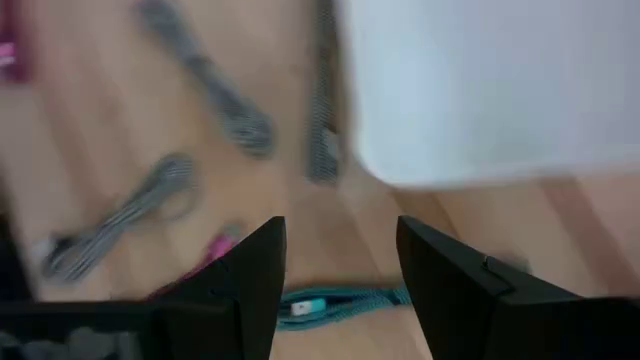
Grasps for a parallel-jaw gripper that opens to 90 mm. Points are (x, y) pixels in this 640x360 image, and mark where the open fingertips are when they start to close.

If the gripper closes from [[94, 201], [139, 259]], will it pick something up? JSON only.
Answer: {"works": true}

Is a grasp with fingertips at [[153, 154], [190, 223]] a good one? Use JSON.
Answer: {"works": false, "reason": "slips"}

